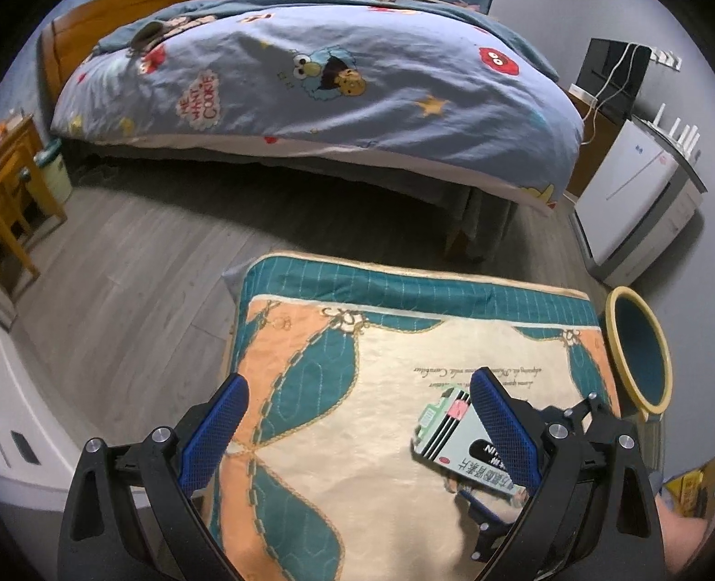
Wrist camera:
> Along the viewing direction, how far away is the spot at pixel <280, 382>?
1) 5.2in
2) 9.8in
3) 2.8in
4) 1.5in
2)
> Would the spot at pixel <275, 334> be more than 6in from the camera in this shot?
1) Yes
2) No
1)
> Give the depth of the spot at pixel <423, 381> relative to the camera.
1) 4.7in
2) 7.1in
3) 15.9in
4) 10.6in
4)
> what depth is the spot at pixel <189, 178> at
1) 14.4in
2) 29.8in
2)
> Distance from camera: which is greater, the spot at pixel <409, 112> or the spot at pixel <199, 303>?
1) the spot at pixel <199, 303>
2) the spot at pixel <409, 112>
1)
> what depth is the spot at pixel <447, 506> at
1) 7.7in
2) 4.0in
1)
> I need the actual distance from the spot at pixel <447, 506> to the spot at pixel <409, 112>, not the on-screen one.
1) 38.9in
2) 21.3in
2)
